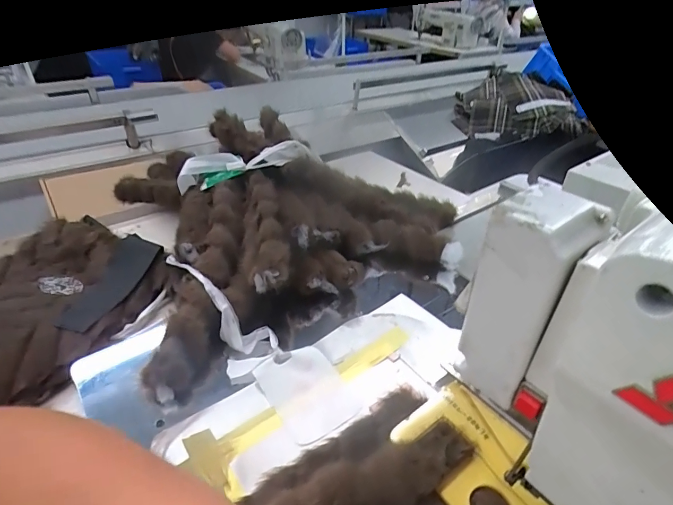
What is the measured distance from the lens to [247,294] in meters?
0.464

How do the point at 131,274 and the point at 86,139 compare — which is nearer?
the point at 131,274

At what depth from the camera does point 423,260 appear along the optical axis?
0.588m

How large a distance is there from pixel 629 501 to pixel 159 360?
370 mm

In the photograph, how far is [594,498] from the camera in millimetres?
225

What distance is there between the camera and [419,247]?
1.924 feet

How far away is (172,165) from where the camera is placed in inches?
31.86

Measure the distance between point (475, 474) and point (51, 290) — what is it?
1.758 ft

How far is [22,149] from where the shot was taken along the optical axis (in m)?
0.863

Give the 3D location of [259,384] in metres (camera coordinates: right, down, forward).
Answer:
(-0.077, 0.132, 0.411)

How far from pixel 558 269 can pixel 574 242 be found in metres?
0.014

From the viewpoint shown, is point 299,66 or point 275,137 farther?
point 299,66

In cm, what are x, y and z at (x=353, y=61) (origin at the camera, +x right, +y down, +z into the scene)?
(8.9, -98.6, 212.2)

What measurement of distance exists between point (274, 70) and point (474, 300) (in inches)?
79.64

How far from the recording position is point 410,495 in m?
0.309

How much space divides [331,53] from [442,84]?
65.4 cm

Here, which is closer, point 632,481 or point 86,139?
point 632,481

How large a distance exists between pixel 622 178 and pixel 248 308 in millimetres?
718

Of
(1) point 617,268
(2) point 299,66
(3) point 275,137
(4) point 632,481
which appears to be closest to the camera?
(1) point 617,268

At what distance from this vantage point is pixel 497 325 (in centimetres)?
23.7

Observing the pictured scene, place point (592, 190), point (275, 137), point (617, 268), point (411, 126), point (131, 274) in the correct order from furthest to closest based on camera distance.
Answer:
point (411, 126), point (592, 190), point (275, 137), point (131, 274), point (617, 268)

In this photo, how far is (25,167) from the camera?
0.886m

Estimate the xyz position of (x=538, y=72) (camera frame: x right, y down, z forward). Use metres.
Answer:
(0.783, -0.698, 1.595)
